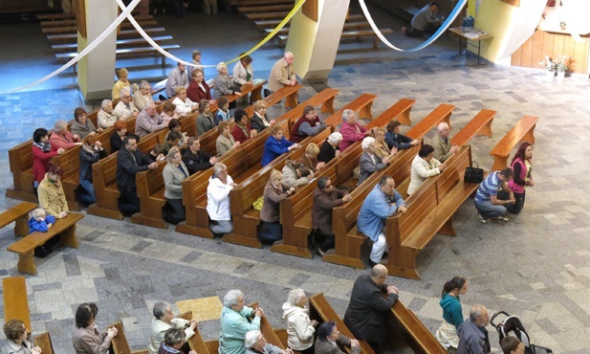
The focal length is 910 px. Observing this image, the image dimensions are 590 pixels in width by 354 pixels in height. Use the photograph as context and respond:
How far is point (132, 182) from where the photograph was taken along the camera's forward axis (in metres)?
11.4

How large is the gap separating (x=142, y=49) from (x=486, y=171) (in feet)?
26.0

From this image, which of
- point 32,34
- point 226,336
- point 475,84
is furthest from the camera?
point 32,34

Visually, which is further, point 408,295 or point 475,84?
point 475,84

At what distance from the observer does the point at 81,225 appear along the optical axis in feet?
37.7

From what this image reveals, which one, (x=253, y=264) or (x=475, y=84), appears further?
(x=475, y=84)

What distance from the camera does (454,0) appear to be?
19469 millimetres

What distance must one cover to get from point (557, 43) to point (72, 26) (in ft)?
31.6

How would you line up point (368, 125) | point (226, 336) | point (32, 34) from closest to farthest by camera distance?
point (226, 336)
point (368, 125)
point (32, 34)

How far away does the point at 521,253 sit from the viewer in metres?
10.6

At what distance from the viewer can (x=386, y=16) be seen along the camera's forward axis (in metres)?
21.2

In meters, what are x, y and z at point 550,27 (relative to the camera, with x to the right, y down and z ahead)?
(4.68, -2.74, 16.59)

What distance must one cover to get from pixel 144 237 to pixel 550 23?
9236mm

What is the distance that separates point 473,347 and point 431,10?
1236cm

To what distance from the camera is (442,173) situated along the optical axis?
440 inches

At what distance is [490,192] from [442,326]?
9.58ft

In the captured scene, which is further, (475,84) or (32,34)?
(32,34)

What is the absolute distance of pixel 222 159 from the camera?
37.9 ft

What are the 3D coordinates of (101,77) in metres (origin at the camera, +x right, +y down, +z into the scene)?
(-3.29, -1.69, 15.44)

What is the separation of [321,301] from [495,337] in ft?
6.02

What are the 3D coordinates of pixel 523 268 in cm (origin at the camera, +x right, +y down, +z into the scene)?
(259, 103, 1025)

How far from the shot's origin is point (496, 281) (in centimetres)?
1000

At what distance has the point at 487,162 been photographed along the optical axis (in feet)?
42.9
